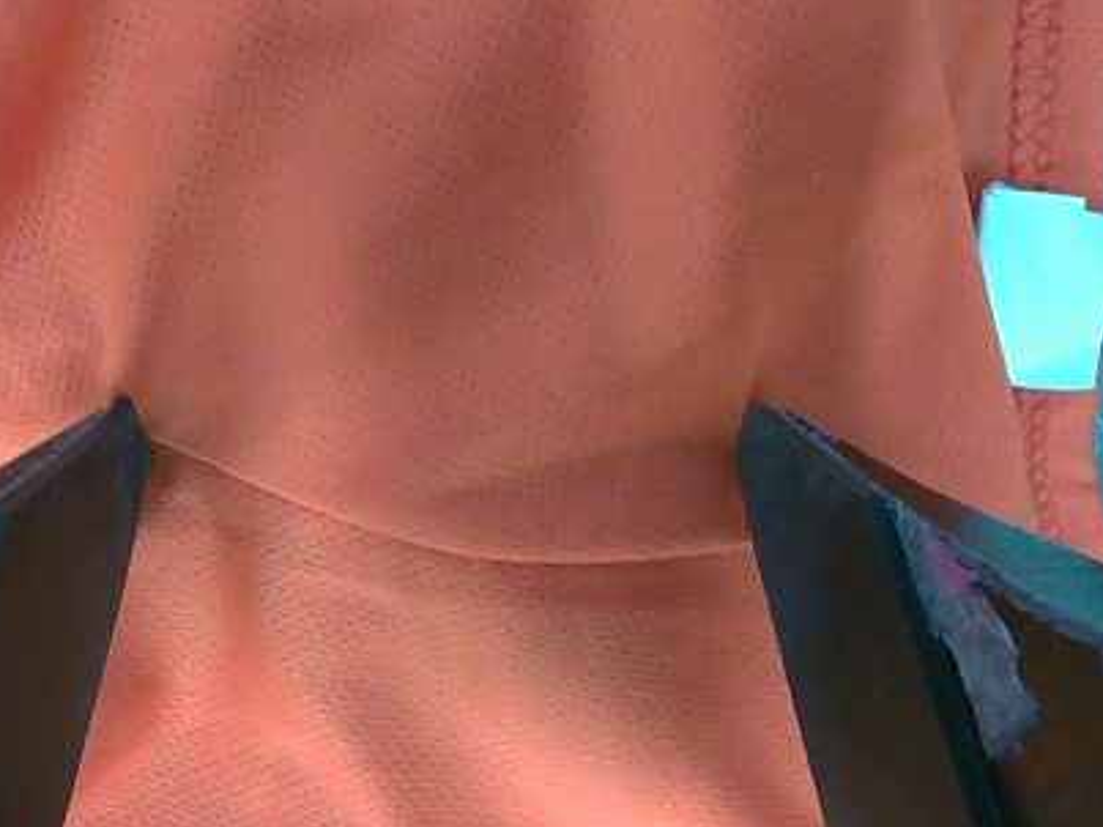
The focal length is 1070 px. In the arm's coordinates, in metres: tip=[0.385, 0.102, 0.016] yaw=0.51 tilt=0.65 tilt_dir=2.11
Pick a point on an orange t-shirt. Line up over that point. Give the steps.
Orange t-shirt: at (447, 61)
Where the gripper would land: (438, 434)
Error right in the image: about 0.002 m
Error up in the image: about 0.051 m
Image right, in the arm's axes = (cos(yaw), sin(yaw)) = (cos(0.51), sin(0.51)) = (0.873, 0.488)
Image up, in the arm's axes = (-sin(yaw), cos(yaw)) = (-0.488, 0.873)
Move = error right * image right + error up * image up = 0.002 * (0.873, 0.488) + 0.051 * (-0.488, 0.873) = (-0.023, 0.045) m
Goal = tip + move = (0.385, 0.102) + (-0.023, 0.045) = (0.362, 0.147) m
Distance to move = sqrt((-0.023)^2 + 0.045^2) = 0.051 m
Lined up to begin with (within 0.02 m)? 0.051 >= 0.02, so no
